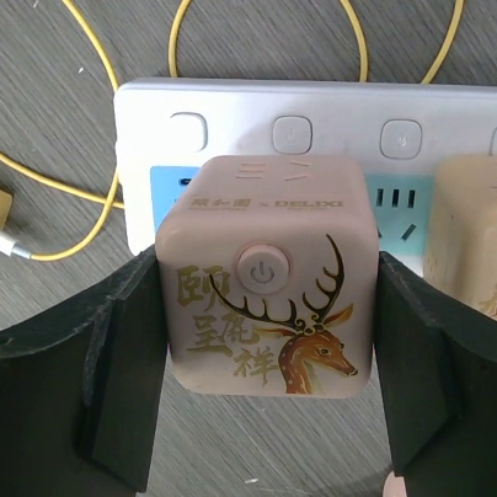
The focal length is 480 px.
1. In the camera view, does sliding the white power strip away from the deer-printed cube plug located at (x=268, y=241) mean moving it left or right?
right
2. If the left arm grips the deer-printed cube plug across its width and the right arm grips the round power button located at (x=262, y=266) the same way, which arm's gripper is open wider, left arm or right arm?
left arm
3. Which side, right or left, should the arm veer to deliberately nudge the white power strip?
right
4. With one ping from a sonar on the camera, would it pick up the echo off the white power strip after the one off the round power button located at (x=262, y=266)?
yes
